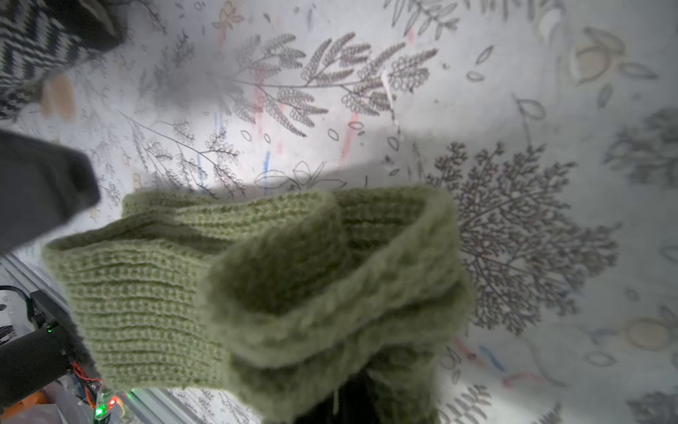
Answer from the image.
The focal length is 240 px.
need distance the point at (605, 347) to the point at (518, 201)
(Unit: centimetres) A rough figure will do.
5cm

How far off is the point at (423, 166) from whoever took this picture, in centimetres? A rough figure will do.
8cm

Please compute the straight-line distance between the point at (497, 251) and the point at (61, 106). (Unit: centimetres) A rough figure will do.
32cm

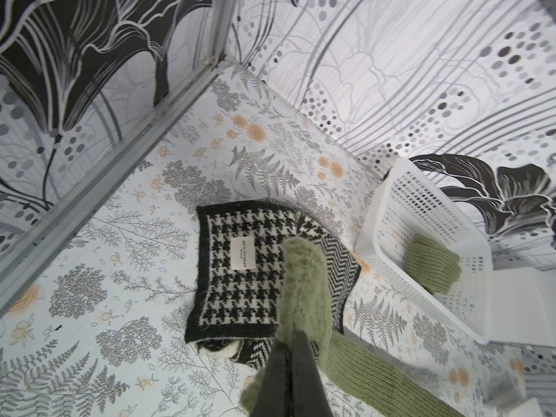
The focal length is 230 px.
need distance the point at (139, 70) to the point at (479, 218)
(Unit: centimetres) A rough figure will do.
86cm

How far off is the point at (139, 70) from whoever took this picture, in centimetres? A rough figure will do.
38cm

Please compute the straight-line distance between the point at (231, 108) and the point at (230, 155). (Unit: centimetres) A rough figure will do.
11cm

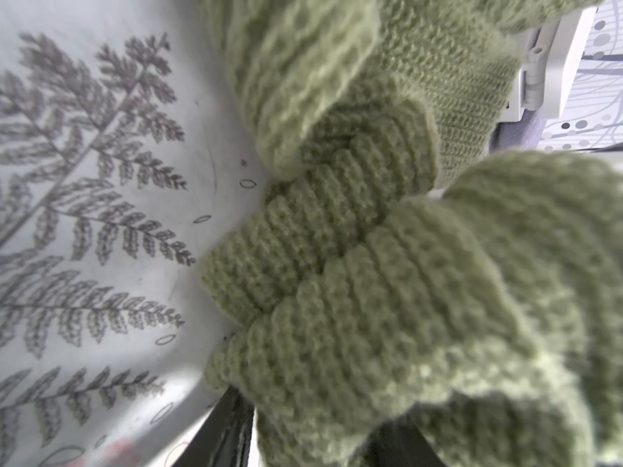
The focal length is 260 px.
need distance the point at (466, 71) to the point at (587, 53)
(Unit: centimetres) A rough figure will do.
49cm

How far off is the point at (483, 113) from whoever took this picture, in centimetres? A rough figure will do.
13cm

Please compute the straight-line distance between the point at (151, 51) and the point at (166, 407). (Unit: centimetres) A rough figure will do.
9cm

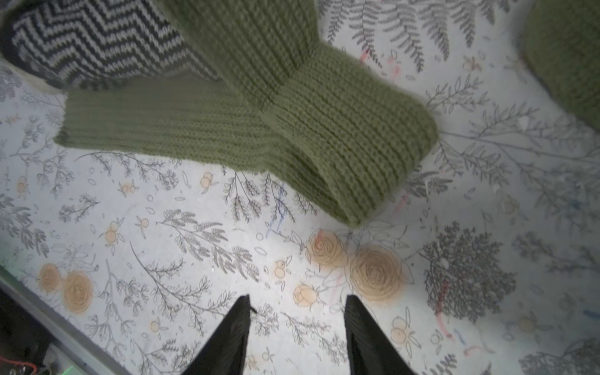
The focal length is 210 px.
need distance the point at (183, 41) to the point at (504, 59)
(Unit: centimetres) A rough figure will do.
24cm

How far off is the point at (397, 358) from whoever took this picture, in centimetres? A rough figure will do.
6cm

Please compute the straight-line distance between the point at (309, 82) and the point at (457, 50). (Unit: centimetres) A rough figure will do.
11cm

